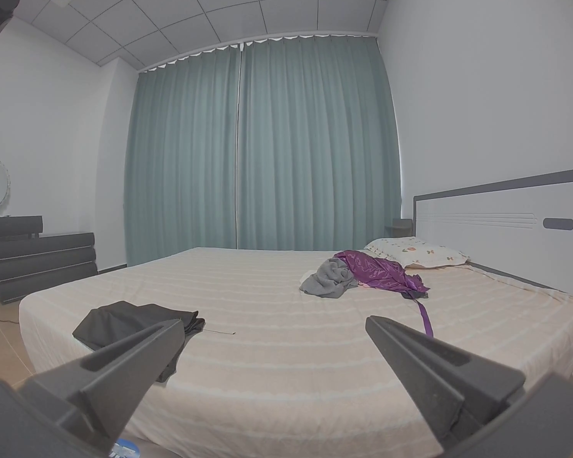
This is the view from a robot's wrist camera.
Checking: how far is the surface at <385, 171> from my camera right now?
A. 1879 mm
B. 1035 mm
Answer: A.
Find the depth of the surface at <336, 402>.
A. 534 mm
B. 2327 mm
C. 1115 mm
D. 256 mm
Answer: D.
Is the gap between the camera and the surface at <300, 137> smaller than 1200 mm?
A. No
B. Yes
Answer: A.
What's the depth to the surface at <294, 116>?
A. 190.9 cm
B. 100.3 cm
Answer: A.
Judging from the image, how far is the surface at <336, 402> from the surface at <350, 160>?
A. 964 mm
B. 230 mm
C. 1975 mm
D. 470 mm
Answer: C.
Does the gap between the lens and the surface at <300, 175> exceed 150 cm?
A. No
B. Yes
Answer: B.
